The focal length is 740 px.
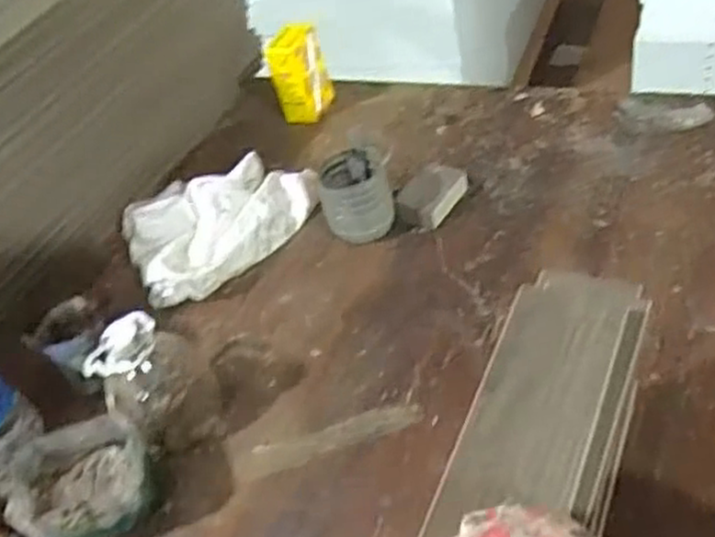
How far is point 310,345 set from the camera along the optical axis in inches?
26.98

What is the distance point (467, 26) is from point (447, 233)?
39.12 inches

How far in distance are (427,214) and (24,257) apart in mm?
417

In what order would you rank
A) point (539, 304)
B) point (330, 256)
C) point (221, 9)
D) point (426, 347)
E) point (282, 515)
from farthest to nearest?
point (221, 9) > point (330, 256) > point (426, 347) > point (282, 515) > point (539, 304)

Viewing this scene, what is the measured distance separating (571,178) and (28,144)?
1.804 ft

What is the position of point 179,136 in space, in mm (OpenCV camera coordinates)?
(-223, -166, 929)

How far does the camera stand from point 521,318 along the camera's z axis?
41.3 centimetres

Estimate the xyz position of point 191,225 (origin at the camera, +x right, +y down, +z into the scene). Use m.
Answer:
(-0.171, -0.044, 0.763)

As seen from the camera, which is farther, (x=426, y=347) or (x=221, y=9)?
(x=221, y=9)

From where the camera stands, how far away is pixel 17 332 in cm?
76.9

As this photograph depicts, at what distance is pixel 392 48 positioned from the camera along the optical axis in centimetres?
161.3

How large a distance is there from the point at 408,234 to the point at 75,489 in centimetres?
38.0

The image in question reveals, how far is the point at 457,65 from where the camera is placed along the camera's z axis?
1588 mm

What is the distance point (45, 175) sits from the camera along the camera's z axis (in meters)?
0.768

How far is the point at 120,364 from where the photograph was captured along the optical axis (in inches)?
23.16

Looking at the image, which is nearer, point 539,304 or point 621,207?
point 539,304

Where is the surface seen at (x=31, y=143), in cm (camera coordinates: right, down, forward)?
(-33.0, -12.6, 74.8)

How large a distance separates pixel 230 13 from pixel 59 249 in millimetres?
373

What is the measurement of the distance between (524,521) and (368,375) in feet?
1.329

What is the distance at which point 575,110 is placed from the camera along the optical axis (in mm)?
814

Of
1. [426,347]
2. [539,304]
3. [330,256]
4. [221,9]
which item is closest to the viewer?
[539,304]

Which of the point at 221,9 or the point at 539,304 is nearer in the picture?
the point at 539,304

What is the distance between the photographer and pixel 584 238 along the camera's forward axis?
69.1 centimetres
